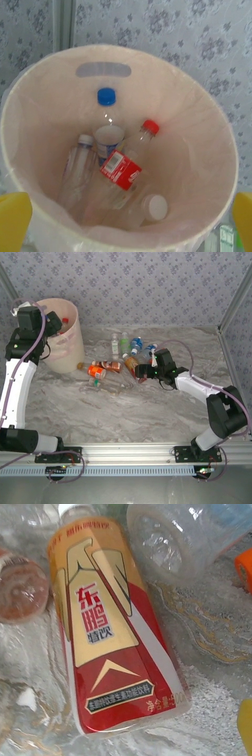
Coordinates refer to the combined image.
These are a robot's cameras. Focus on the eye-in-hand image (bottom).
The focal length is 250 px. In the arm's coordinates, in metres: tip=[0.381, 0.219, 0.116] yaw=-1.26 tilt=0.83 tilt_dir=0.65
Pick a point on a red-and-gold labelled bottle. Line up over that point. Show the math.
Red-and-gold labelled bottle: pixel (109, 650)
Where the gripper would land: (139, 710)
Gap right in the image ≈ -0.015 m
Gap up in the image ≈ 0.031 m
Image right, in the arm's axes = (cos(yaw), sin(yaw)) = (cos(-1.26), sin(-1.26)) = (0.306, -0.952)
Image up, in the arm's axes = (-sin(yaw), cos(yaw)) = (0.952, 0.306)
Move = gap right * image right + gap up * image up = -0.015 * (0.306, -0.952) + 0.031 * (0.952, 0.306) = (0.025, 0.024) m
Goal = tip + move = (0.381, 0.219) + (0.025, 0.024) = (0.406, 0.243) m
Distance to move = sqrt(0.025^2 + 0.024^2) = 0.035 m
Lined up to begin with (within 0.02 m)? 0.035 >= 0.02, so no
